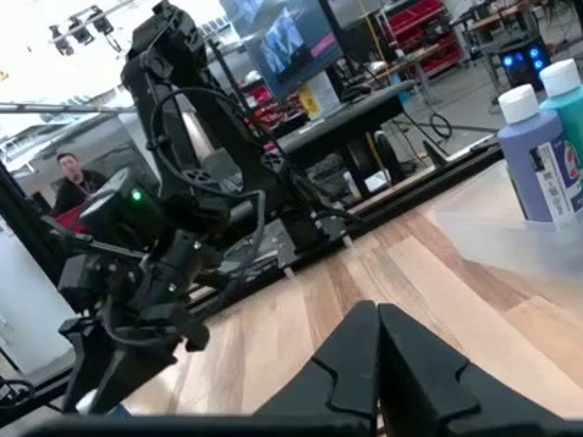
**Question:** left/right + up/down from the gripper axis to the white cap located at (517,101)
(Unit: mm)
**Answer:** Right: 135 millimeters and up: 30 millimeters

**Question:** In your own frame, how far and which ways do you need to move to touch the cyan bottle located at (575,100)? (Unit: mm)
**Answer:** Right: 186 millimeters, up: 31 millimeters and forward: 298 millimeters

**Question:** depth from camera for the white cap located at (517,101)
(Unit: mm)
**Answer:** Around 368 millimeters

